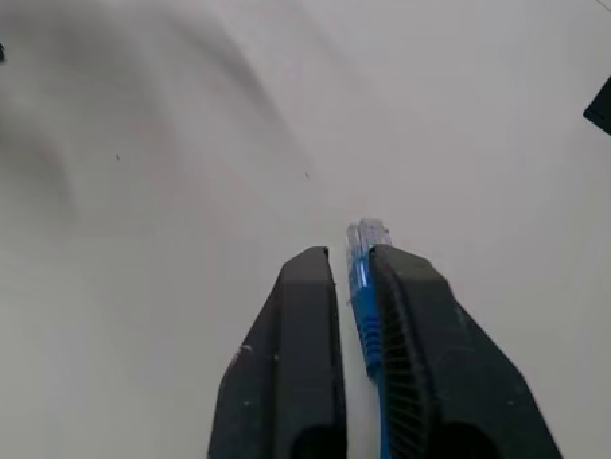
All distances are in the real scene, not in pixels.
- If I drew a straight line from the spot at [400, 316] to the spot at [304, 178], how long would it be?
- 9.6 centimetres
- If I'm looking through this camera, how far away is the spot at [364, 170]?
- 17.0 centimetres
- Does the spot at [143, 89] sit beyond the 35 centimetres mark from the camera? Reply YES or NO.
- NO
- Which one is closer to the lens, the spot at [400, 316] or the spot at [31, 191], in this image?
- The spot at [400, 316]
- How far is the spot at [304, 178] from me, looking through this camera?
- 16.4 centimetres
